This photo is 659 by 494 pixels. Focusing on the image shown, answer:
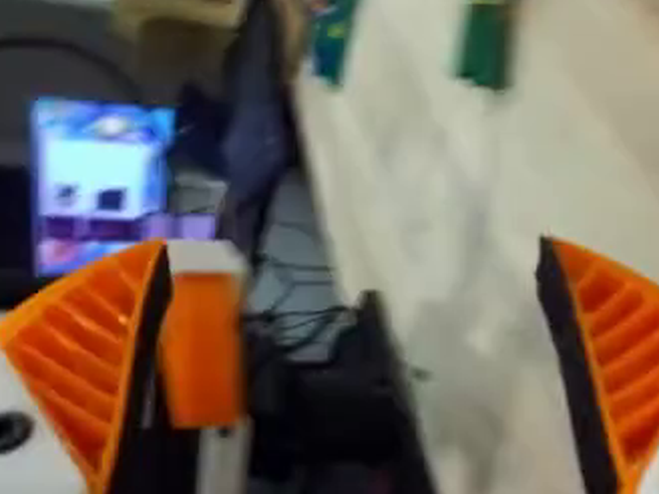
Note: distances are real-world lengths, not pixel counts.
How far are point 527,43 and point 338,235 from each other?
0.34 metres

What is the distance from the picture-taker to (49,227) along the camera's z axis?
8.216 feet

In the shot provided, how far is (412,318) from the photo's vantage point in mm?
509

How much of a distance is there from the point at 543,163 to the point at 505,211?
4.2 cm

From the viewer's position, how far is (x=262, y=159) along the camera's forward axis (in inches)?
44.35

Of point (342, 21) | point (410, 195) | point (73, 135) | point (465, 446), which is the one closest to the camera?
point (465, 446)

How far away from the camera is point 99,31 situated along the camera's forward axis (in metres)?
3.21

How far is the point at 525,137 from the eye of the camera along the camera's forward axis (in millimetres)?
386

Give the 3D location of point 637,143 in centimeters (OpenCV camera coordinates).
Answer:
(12.7, -4.3, 30.0)

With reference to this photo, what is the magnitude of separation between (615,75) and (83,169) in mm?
2236

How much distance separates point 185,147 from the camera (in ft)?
6.83

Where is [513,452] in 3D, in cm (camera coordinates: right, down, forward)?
(9.3, 10.4, 37.0)

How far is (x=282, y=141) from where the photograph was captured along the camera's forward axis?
1.01 metres

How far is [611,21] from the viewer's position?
324 mm

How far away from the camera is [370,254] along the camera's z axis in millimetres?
606

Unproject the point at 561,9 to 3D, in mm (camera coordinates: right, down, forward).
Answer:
(116, -119, 363)

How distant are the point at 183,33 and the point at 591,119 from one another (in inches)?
103.47

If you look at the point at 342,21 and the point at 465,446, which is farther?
the point at 342,21

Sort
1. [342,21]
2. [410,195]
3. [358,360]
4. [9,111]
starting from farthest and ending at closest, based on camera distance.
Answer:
[9,111], [342,21], [358,360], [410,195]

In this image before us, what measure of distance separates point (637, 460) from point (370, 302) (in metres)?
0.41

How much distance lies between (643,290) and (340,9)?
606 mm

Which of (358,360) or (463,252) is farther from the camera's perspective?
(358,360)

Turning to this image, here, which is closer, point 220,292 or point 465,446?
point 220,292
